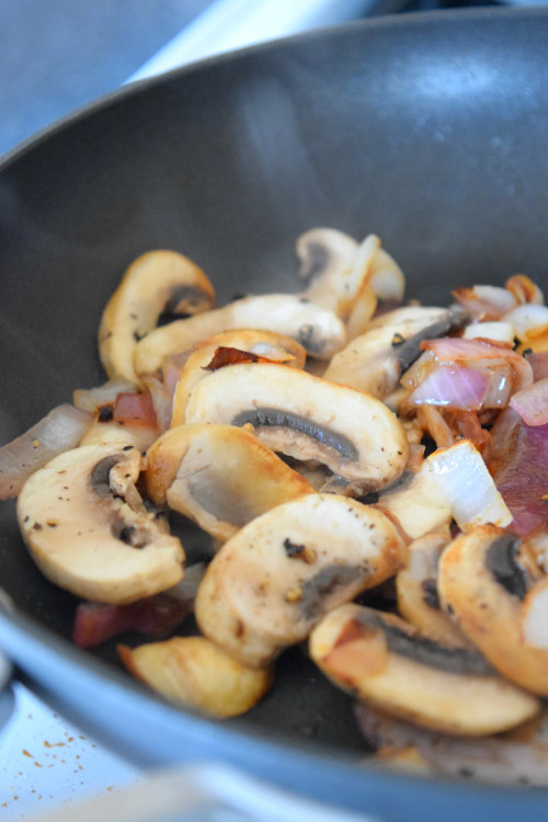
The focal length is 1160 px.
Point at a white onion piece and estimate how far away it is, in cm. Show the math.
Pixel: (468, 487)
Edges: (444, 448), (501, 527)
Size in the image = √((501 - 444)² + (527 - 448)²) = 97 px
Physical size ≈ 2.0 cm
Depth = focal length · physical size / size in the image = 1160 · 2.0 / 97 = 23.9 cm
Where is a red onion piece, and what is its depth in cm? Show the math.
Pixel: (128, 619)
Edges: (73, 627), (191, 609)
Size in the image = √((191 - 73)² + (627 - 609)²) = 119 px
Physical size ≈ 2.2 cm
Depth = focal length · physical size / size in the image = 1160 · 2.2 / 119 = 21.4 cm
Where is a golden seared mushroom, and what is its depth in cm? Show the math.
Pixel: (417, 674)
Edges: (314, 630), (528, 718)
Size in the image = √((528 - 314)² + (718 - 630)²) = 231 px
Physical size ≈ 3.8 cm
Depth = focal length · physical size / size in the image = 1160 · 3.8 / 231 = 19.1 cm
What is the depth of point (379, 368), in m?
0.266
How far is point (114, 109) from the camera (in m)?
0.288
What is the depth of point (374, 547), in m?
0.212
